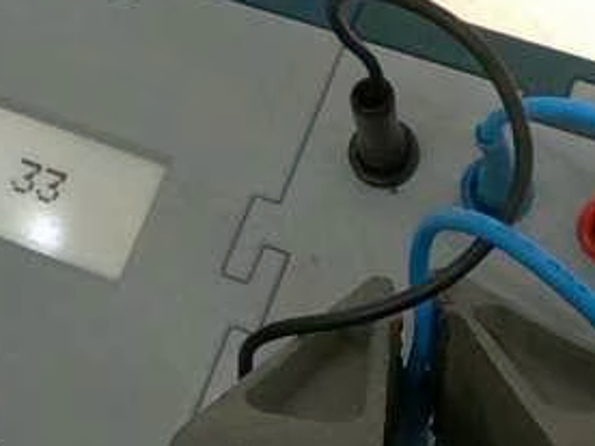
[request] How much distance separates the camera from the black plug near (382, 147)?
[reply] 6.6 inches
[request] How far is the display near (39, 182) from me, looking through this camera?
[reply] 7.6 inches
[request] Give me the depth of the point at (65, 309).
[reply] 7.3 inches
